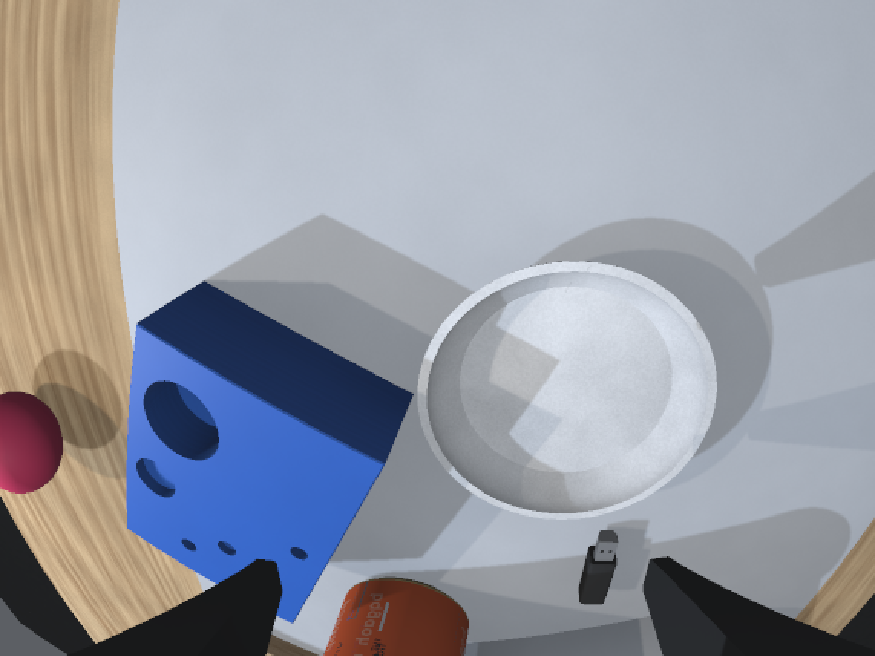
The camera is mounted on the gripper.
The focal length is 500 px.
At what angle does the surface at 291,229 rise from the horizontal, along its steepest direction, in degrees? 0°
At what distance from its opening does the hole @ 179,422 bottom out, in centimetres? 2.0 cm
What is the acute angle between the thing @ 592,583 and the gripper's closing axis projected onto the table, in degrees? 89°
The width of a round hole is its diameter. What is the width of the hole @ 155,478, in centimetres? 1.9 cm
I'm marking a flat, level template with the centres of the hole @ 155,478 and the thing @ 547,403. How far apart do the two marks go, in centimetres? 15.2 cm
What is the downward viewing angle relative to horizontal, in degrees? 64°
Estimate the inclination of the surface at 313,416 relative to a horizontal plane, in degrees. 89°
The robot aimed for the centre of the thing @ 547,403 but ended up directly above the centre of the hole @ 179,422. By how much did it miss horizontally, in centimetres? 12.5 cm
